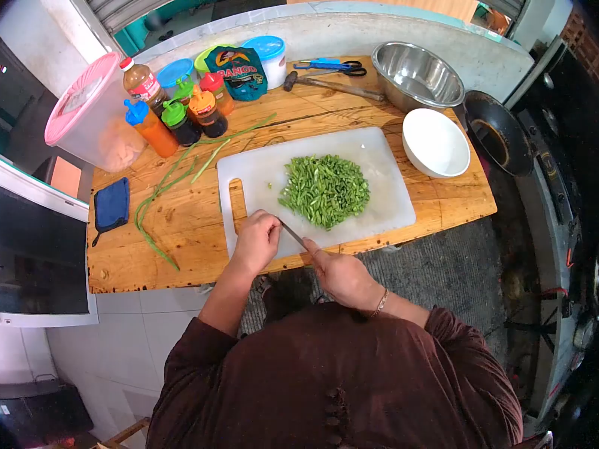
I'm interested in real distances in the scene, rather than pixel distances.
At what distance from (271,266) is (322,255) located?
117mm

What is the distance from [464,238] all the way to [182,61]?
168.4 cm

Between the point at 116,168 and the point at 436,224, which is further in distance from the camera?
the point at 116,168

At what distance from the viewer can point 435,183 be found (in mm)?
476

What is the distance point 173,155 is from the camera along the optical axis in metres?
0.51

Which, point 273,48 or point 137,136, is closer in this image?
point 273,48

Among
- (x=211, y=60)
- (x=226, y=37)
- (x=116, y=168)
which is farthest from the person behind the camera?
(x=116, y=168)

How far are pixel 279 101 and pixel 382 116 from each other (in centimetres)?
27.1

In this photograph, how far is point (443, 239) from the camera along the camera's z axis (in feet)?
4.05

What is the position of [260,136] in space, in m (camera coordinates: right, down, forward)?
(-0.091, -0.209, 0.518)

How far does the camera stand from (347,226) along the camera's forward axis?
1.482 feet

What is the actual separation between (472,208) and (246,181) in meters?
0.56

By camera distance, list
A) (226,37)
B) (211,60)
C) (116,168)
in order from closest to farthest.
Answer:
1. (211,60)
2. (226,37)
3. (116,168)

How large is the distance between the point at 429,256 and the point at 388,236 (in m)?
0.98

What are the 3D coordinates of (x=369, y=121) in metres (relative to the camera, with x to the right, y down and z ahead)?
(0.179, -0.259, 0.524)

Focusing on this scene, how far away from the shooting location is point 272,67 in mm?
474

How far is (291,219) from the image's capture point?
0.46 metres

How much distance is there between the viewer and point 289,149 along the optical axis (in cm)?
49.8

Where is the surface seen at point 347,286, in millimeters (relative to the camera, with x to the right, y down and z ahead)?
(76, 98, 353)

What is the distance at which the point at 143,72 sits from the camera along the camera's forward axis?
0.34 meters

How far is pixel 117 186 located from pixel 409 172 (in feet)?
2.50

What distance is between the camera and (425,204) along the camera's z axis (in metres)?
0.47
